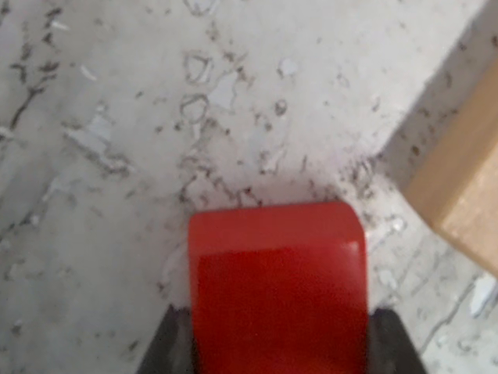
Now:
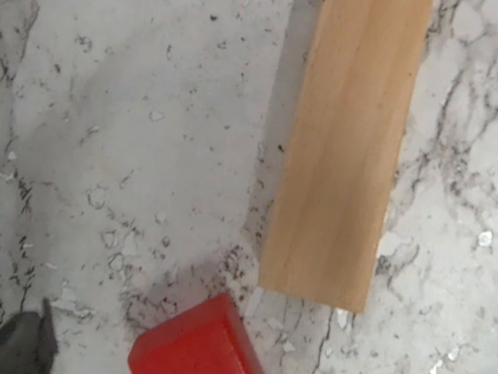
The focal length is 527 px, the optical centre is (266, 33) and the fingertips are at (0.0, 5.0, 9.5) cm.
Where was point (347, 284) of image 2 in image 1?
out of view
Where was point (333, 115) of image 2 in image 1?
out of view
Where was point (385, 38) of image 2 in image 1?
out of view
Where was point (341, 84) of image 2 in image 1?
out of view
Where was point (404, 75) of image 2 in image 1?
out of view
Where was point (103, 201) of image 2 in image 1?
[208, 7]
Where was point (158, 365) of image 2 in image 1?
[234, 279]
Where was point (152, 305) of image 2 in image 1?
[226, 191]
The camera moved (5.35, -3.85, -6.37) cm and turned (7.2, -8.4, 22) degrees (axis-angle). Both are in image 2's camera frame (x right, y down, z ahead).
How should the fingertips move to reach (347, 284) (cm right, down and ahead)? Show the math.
Same point in image 1: out of view, so can't triangulate
Depth by eye ≈ 14.3 cm
Right of the camera ≈ 2.2 cm
Down from the camera ≈ 6.4 cm
Offset = (right, down, depth) − fingertips = (2.2, 6.4, 14.3) − (0.0, 5.0, 9.5) = (2.2, 1.4, 4.8) cm
Between the fingers? no
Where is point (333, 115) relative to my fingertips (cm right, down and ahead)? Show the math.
Same point in image 1: out of view, so can't triangulate
Depth by eye ≈ 14.3 cm
Right of the camera = (x − centre x) × depth / focal length = (333 − 266) × 14.3 / 527 = 1.8 cm
Down from the camera = (y − centre y) × depth / focal length = (115 − 33) × 14.3 / 527 = 2.2 cm
Offset = (right, down, depth) − fingertips = (1.8, 2.2, 14.3) − (0.0, 5.0, 9.5) = (1.8, -2.8, 4.8) cm
Between the fingers? no
